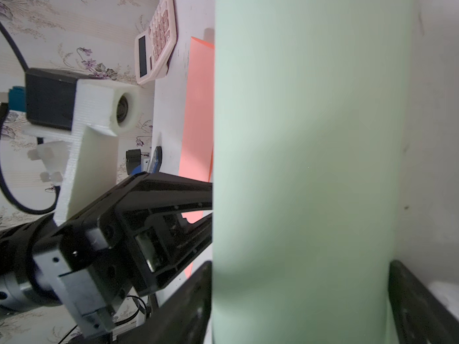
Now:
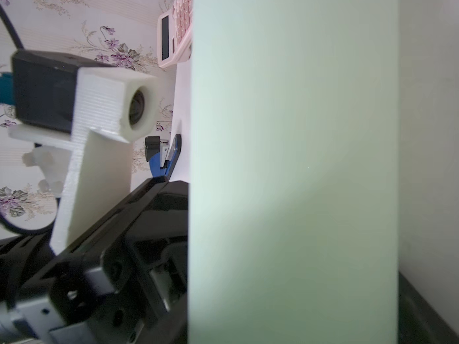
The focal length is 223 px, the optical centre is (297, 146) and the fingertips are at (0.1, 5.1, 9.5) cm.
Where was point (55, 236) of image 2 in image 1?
[57, 213]
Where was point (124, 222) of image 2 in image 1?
[114, 199]
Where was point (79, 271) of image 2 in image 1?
[80, 232]
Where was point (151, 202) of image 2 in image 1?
[135, 186]
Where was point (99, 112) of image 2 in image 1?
[93, 112]
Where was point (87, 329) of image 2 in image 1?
[89, 275]
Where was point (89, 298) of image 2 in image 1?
[87, 253]
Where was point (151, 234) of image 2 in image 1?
[137, 206]
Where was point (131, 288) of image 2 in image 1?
[120, 252]
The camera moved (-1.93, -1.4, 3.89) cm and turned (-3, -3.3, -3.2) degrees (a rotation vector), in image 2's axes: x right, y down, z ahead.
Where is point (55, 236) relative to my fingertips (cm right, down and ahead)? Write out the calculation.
Match in image 1: (57, 213)
Lens distortion: small
With the camera's turn undone = (57, 213) rotated by (3, 3.3, 3.2) degrees = (83, 185)
Shift in y = 185 − 236 = -51 px
Pixels from centre = 185 − 146 = 39 px
Depth = (focal length × move down − pixels from centre × move ahead) / shift = (223 × (-1.4) − 39 × 3.89) / (-51) = (-312.2 − 151.71) / (-51) = -463.91 / (-51) = 9.1 cm
Right of the camera ≈ -9.9 cm
Down from the camera ≈ 3.4 cm
From the fingertips = (right, down, depth) − fingertips = (-9.9, 3.4, 9.1) − (0.1, 5.1, 9.5) = (-10.0, -1.7, -0.4) cm
Between the fingers? no
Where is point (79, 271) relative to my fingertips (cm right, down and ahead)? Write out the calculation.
Match in image 1: (80, 232)
Lens distortion: small
With the camera's turn undone = (80, 232) rotated by (3, 3.3, 3.2) degrees = (103, 204)
Shift in y = 204 − 271 = -67 px
Pixels from centre = 204 − 146 = 58 px
Depth = (focal length × move down − pixels from centre × move ahead) / shift = (223 × (-1.4) − 58 × 3.89) / (-67) = (-312.2 − 225.62) / (-67) = -537.82 / (-67) = 8.0 cm
Right of the camera ≈ -7.9 cm
Down from the camera ≈ 4.2 cm
From the fingertips = (right, down, depth) − fingertips = (-7.9, 4.2, 8.0) − (0.1, 5.1, 9.5) = (-8.0, -0.9, -1.5) cm
Between the fingers? no
